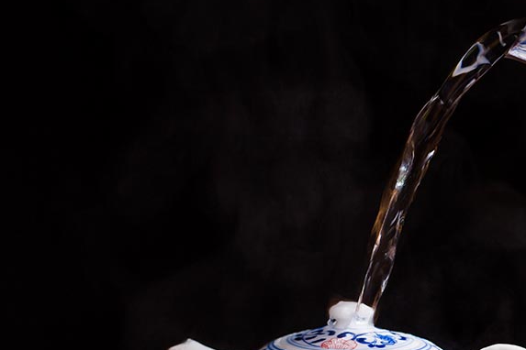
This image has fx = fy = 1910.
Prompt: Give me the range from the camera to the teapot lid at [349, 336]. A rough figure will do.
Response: About 0.79 m

